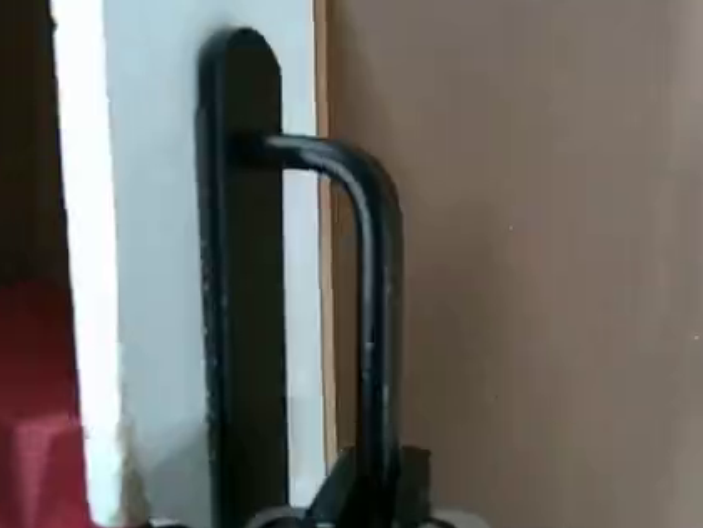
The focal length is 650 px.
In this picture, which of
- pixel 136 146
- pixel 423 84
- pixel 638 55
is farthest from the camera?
pixel 423 84

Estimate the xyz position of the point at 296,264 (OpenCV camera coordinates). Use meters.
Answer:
(-0.015, 0.000, 0.182)

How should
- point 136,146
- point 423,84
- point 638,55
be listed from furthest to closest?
point 423,84
point 638,55
point 136,146

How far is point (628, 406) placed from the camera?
271 millimetres

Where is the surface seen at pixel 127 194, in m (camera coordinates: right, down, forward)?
(-0.043, -0.013, 0.131)

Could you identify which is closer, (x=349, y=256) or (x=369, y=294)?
(x=369, y=294)

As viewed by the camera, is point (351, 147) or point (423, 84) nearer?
point (351, 147)

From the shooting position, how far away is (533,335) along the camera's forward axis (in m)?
0.280

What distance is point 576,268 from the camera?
0.886 feet

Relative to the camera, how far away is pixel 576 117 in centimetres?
26.2

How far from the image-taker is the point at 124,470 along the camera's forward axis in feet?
0.437

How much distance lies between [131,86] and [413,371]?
20.3cm

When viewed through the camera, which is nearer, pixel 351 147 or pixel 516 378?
pixel 351 147

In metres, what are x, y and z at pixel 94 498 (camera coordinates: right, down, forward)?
(-0.051, 0.047, 0.135)

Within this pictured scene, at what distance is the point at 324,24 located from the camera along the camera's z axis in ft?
0.961

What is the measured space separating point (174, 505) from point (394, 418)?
0.050 metres

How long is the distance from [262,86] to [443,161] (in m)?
0.142

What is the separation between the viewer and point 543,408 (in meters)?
0.283

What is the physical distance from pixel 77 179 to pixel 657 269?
222 millimetres

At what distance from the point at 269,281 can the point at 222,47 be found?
0.056 m

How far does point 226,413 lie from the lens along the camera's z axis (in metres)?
0.138

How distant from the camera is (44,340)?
0.161 meters

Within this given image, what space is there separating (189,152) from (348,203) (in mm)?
162
